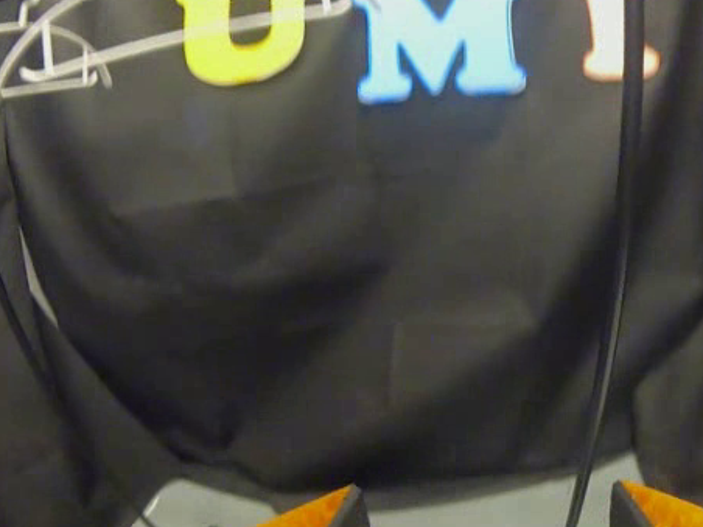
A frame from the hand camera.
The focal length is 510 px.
As far as I can tell, point (465, 274) is 104 cm from the camera.
How much farther point (192, 510) is than point (361, 64) from the camera: 41 cm.
From where the picture was taken, point (512, 423) is about 117 cm away.
In camera coordinates, point (254, 283) has a depth of 110 cm.
Measured from the camera, point (318, 212) is 104 cm away.
The camera depth at point (269, 437) is 127 cm.
Taking depth into account, point (254, 283) and point (269, 437) are 51 cm apart.
Between point (361, 64) and point (465, 274), the distance is 55 cm.
